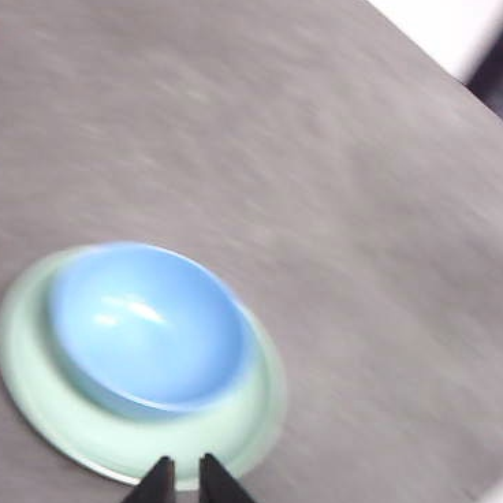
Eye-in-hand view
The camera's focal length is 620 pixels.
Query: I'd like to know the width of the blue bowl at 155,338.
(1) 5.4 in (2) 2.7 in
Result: 1
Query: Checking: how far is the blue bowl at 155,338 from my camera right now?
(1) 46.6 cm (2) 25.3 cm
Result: 1
